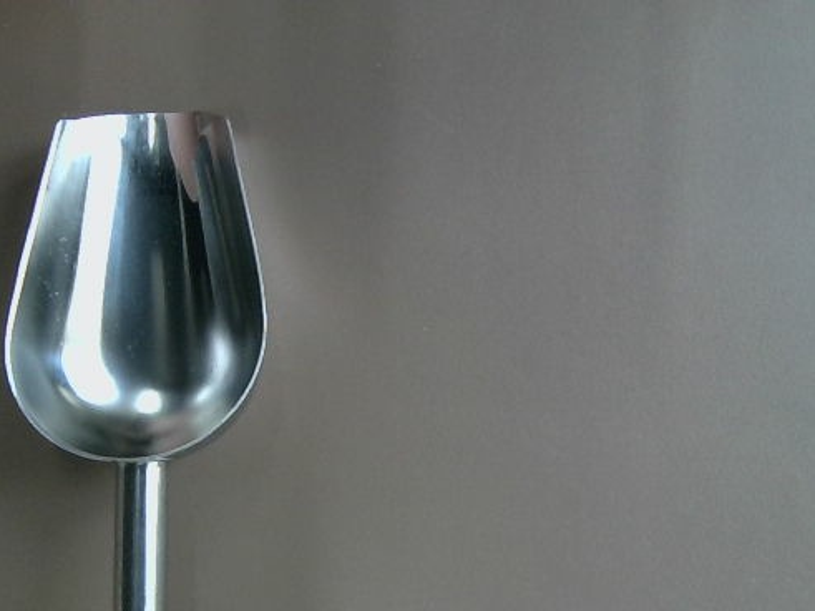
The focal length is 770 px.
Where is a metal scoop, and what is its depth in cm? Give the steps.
Pixel: (136, 324)
Opposite edges: (12, 388), (216, 432)
Span in pixels = sqrt((216 - 12)**2 + (432 - 388)**2) = 209 px
Actual span ~ 7.8 cm
Distance from the camera = focal length * actual span / span in pixels = 770 * 7.8 / 209 = 28.7 cm
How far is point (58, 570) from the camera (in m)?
0.326
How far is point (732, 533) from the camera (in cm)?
32.1
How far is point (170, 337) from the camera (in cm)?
30.7
